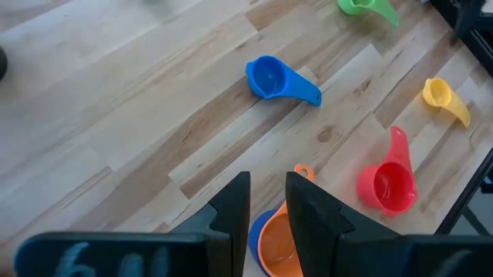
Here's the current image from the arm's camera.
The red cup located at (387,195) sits 362 millimetres from the gripper's fingertips.
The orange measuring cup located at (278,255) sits 266 millimetres from the gripper's fingertips.
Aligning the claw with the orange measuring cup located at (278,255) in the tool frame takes 30 millimetres to the right and 205 millimetres down.
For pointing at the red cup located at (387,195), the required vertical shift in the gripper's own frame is down.
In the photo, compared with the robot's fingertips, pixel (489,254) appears lower.
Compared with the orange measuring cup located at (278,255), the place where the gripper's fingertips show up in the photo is higher.
